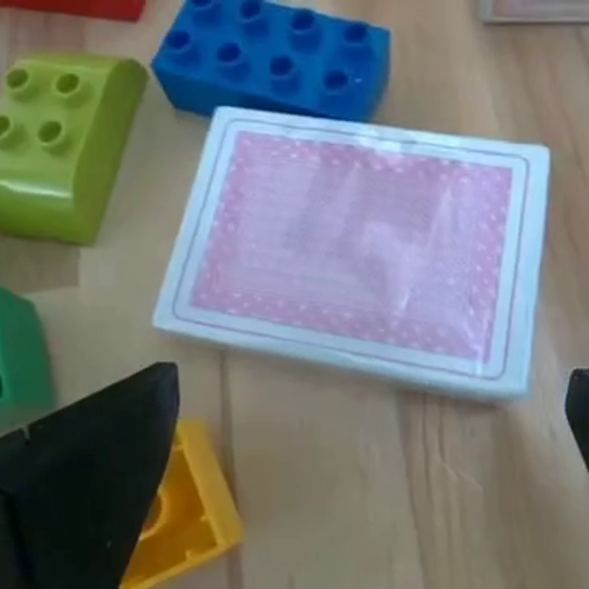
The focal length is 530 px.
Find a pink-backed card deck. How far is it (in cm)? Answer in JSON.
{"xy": [359, 269], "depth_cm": 13.1}
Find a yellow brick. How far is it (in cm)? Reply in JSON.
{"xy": [182, 508], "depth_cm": 11.9}
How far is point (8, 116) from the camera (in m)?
0.149
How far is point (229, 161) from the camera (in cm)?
14.2
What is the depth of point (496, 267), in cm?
12.8
